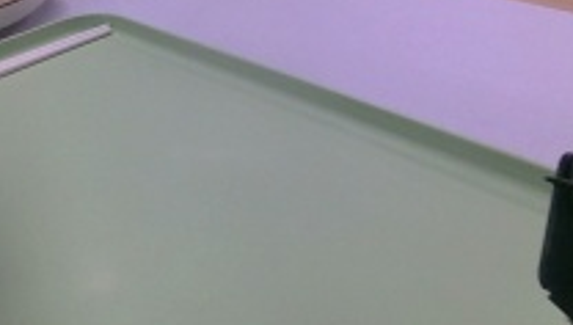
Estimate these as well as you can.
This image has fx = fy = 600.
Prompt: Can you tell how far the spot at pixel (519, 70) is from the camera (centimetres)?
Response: 38 cm

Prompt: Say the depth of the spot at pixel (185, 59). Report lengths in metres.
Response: 0.38 m

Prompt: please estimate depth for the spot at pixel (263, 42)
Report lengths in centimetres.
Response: 42 cm

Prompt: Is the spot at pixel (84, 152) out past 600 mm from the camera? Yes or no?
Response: No

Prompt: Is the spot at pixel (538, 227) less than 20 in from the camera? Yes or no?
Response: Yes

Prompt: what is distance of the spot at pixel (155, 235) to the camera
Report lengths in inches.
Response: 10 in

